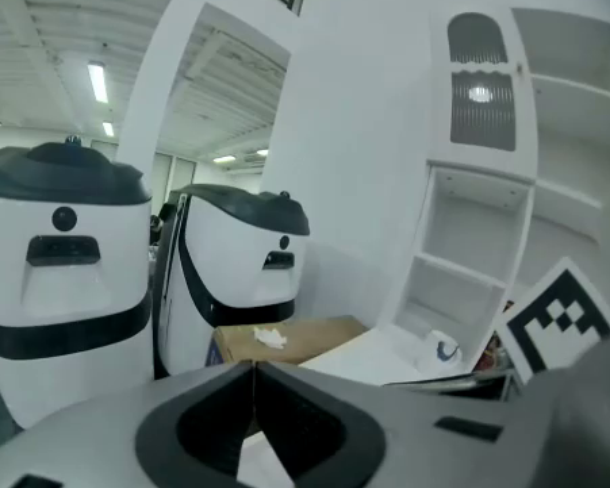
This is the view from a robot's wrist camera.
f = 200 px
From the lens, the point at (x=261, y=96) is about 251.2 cm away.
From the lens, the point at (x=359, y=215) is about 99.4 cm away.
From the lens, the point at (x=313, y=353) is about 52.8 cm away.
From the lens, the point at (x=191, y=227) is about 66.7 cm away.
